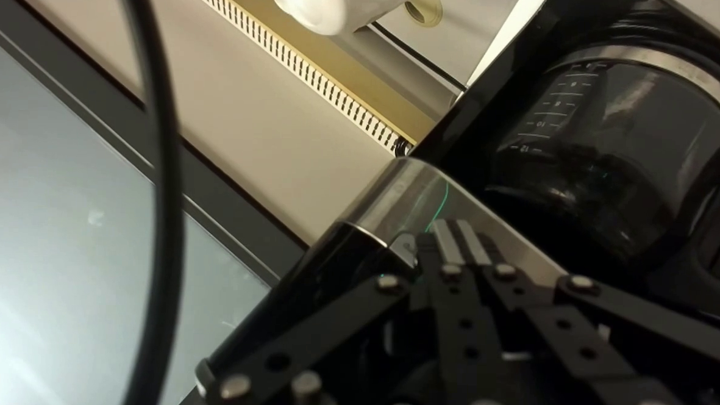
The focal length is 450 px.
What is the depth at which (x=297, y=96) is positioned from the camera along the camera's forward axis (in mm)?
740

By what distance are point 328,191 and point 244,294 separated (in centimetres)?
21.4

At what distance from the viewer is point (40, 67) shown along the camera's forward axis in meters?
0.699

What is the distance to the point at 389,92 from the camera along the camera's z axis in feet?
2.267

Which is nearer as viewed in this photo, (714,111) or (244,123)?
(714,111)

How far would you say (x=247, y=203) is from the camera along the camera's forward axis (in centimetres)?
66.9

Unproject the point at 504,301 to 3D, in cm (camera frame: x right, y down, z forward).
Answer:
(3.7, 2.6, 11.5)

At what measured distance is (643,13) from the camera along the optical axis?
273 millimetres

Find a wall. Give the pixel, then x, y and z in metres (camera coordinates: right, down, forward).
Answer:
(272, 142), at (-0.138, -0.095, 0.709)

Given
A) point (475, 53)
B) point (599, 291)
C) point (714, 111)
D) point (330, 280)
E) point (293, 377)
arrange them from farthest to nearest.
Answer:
point (475, 53) > point (714, 111) > point (330, 280) > point (599, 291) > point (293, 377)

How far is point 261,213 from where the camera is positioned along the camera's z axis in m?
0.667

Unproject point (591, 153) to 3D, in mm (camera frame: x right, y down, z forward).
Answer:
(128, -27, 246)

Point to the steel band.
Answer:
(400, 197)

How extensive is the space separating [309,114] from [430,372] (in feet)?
2.193

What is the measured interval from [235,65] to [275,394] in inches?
29.29

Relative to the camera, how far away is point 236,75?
74.5cm

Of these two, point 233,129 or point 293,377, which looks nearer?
point 293,377

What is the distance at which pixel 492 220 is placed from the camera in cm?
20.2

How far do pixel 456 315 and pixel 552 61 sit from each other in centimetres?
27.3
